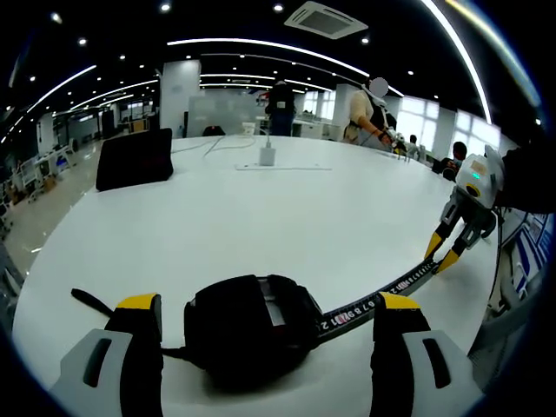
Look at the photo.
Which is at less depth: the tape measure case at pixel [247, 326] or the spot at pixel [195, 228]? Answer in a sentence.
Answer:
Measured from the camera, the closer of the tape measure case at pixel [247, 326] and the spot at pixel [195, 228] is the tape measure case at pixel [247, 326].
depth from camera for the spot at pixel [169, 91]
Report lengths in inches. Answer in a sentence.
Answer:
In camera coordinates, the spot at pixel [169, 91] has a depth of 134.6 inches.
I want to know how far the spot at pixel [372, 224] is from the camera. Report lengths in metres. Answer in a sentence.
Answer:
Along the camera's viewing axis, the spot at pixel [372, 224] is 0.312 metres out.
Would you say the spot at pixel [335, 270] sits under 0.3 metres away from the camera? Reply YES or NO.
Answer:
YES.
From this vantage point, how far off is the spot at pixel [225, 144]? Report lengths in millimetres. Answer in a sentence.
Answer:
From where the picture was taken, the spot at pixel [225, 144] is about 749 millimetres away.
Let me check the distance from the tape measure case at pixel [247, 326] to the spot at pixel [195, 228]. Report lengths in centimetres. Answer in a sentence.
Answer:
The distance from the tape measure case at pixel [247, 326] to the spot at pixel [195, 228] is 21.3 centimetres.
